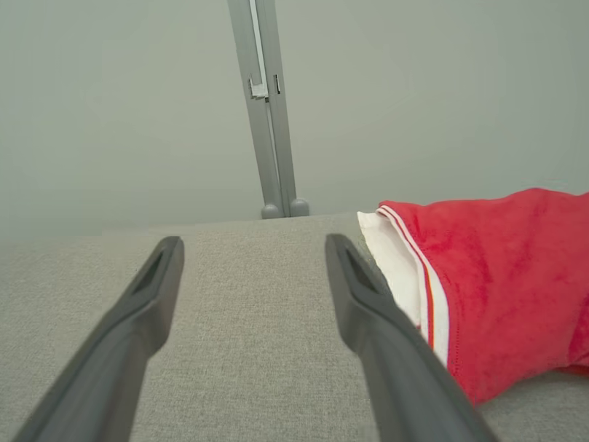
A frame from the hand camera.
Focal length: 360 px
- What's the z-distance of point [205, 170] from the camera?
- About 72.9 cm.
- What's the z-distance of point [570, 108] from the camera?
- About 66.6 cm.
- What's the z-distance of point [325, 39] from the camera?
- About 61.8 cm.
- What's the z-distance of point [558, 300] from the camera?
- About 22.7 cm.
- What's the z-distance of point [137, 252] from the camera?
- About 41.3 cm.
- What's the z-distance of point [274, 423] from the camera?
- About 22.2 cm.
